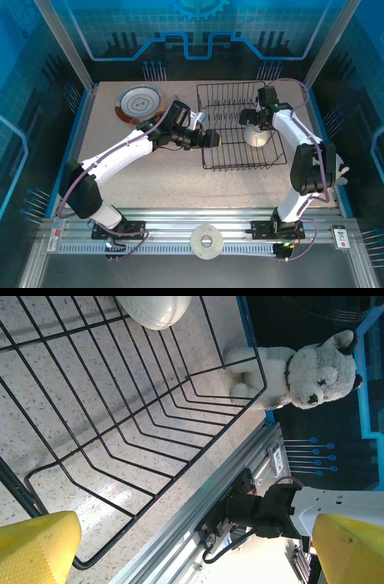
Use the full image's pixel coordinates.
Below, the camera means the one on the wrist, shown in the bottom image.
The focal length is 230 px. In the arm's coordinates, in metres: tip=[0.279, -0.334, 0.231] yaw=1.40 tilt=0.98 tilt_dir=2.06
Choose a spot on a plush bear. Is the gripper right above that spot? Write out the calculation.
Plush bear: pixel (300, 368)
Going straight down, the gripper lands at: (35, 482)
Offset right in the image ≈ 0.341 m
Offset up in the image ≈ 0.176 m
Image right, in the arm's axes = (cos(yaw), sin(yaw)) = (cos(1.40), sin(1.40)) = (0.170, 0.985)
Image up, in the arm's axes = (-sin(yaw), cos(yaw)) = (-0.985, 0.170)
Move = offset right × image right + offset up × image up = 0.341 × (0.170, 0.985) + 0.176 × (-0.985, 0.170) = (-0.115, 0.366) m
Target = tip + move = (0.279, -0.334) + (-0.115, 0.366) = (0.164, 0.032) m
Length of the move = √((-0.115)² + 0.366²) = 0.384 m
Lined up (within 0.02 m)? 0.384 ≥ 0.02, so no
